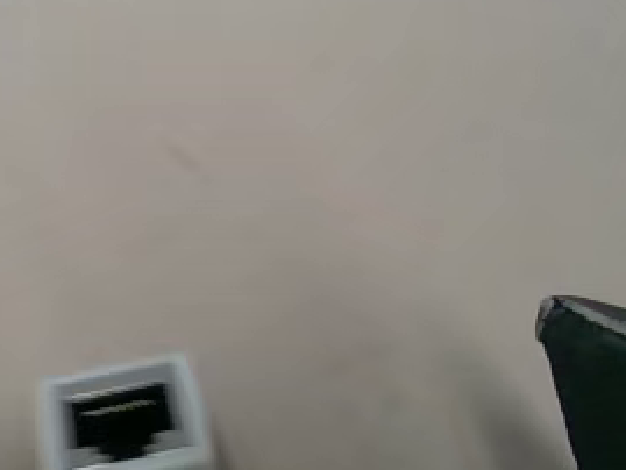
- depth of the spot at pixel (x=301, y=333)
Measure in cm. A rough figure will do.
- 15 cm
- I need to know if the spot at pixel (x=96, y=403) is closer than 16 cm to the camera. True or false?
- true
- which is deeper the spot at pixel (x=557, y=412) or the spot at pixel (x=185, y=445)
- the spot at pixel (x=557, y=412)
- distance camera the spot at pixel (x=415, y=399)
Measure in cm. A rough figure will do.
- 14 cm
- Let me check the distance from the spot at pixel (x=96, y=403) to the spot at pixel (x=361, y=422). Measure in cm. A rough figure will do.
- 5 cm
